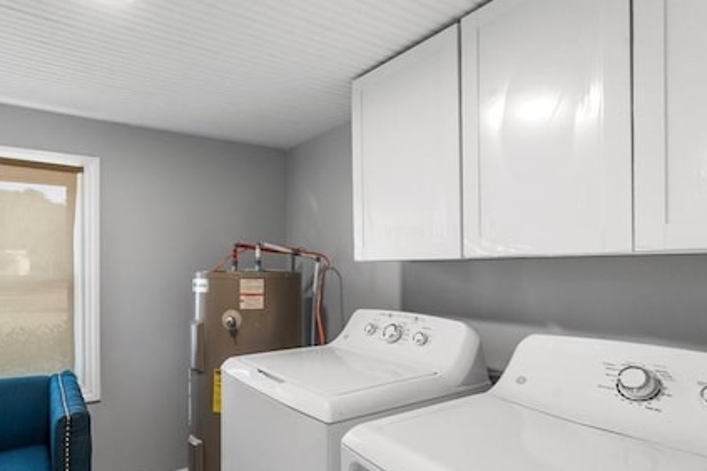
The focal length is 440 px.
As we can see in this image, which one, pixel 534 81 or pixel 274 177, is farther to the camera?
pixel 274 177

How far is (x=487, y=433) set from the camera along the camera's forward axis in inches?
40.0

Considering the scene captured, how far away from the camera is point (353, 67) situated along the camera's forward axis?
1.89 meters

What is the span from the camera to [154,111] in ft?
7.44

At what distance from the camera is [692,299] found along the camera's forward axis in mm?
1342

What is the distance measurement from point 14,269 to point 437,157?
2175 mm

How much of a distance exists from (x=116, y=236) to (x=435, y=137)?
73.0 inches

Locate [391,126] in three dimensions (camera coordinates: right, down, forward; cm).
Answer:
(13, -41, 174)

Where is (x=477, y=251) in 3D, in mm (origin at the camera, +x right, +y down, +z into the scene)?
(376, 57, 1434)

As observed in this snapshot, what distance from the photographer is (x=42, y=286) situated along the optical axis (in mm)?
2161

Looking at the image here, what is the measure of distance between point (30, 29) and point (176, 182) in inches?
48.1

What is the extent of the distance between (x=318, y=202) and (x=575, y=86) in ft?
5.68

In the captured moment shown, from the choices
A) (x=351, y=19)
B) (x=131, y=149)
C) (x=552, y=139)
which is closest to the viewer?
(x=552, y=139)

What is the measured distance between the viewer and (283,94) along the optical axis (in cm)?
213

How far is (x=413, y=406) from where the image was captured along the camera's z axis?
51.5 inches

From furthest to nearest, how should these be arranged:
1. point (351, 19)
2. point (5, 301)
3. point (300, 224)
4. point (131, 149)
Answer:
point (300, 224) → point (131, 149) → point (5, 301) → point (351, 19)

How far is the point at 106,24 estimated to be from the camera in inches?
57.2

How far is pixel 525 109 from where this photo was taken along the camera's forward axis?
132 centimetres

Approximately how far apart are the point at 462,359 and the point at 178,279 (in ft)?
5.94

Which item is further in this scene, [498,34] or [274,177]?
[274,177]

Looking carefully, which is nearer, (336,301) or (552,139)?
(552,139)

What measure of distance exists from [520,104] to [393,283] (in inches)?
44.9

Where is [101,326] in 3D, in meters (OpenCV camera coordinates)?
(-1.43, 0.52, 2.27)
